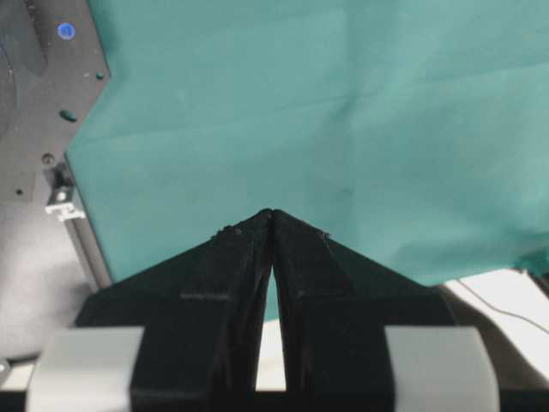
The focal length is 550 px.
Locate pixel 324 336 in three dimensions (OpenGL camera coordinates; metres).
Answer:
(0.009, -0.022, -0.088)

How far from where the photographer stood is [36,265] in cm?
47.5

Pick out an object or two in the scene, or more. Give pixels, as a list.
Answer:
- thin cable (495,308)

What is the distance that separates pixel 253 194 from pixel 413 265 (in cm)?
19.2

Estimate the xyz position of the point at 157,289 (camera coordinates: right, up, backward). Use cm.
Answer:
(-1.9, -1.6, -9.7)

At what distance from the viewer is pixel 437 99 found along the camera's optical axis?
0.471 m

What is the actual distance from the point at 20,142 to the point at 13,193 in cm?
4.6

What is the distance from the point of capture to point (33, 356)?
20.76 inches

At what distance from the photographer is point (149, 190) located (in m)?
0.464

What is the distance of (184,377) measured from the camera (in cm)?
7.8

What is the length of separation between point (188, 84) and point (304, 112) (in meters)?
0.099

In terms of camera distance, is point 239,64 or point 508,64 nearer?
point 239,64

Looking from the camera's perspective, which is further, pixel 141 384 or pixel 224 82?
pixel 224 82

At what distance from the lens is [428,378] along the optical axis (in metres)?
0.073

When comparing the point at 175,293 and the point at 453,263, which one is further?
the point at 453,263

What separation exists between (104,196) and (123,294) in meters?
0.382

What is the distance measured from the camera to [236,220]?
0.497 meters

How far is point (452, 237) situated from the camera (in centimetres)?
55.1
